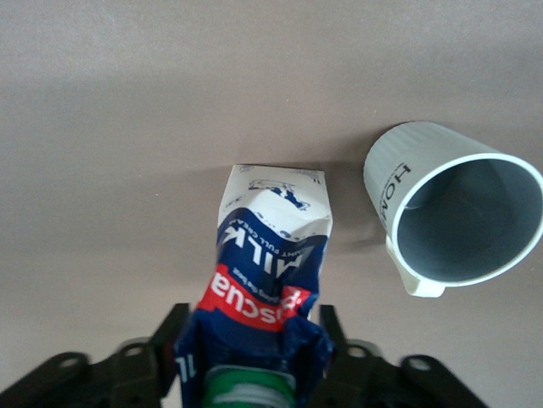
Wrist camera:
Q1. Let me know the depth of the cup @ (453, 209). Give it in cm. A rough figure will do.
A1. 24

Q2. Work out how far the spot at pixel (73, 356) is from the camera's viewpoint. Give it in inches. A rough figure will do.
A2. 4

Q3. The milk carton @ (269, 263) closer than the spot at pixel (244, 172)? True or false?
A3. true

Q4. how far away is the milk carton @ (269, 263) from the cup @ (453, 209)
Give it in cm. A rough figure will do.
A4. 17

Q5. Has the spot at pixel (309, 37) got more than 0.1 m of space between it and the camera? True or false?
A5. true

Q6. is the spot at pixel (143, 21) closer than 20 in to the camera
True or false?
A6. true

